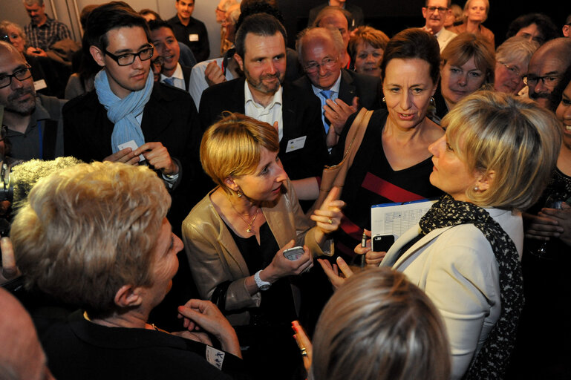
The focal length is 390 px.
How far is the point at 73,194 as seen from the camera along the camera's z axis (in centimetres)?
106

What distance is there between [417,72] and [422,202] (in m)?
0.74

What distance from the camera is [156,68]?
3641 millimetres

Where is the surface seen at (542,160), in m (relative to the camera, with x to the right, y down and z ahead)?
(0.85, -0.10, 1.29)

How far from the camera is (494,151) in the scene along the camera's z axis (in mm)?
1311

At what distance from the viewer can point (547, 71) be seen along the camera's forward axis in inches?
105

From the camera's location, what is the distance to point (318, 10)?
632 cm

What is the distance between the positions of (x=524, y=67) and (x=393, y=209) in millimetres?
2539

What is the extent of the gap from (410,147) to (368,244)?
0.60 m

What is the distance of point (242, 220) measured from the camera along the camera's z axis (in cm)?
213

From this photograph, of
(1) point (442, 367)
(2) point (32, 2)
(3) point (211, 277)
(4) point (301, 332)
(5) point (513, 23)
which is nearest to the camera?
(1) point (442, 367)

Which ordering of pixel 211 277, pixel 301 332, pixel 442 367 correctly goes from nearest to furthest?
pixel 442 367
pixel 301 332
pixel 211 277

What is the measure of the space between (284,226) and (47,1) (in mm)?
8304

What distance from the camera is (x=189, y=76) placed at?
4.58m

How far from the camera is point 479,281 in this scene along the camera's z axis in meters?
1.21

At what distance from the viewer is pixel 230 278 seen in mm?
2057

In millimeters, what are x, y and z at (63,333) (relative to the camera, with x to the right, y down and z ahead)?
(-631, 409, 1104)

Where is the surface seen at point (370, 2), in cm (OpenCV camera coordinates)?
(172, -378, 784)

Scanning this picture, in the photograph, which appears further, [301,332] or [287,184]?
[287,184]

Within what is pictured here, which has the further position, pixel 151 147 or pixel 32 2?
pixel 32 2

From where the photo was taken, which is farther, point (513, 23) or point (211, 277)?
point (513, 23)

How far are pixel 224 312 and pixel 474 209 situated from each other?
127 centimetres

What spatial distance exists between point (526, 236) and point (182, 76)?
3.70m
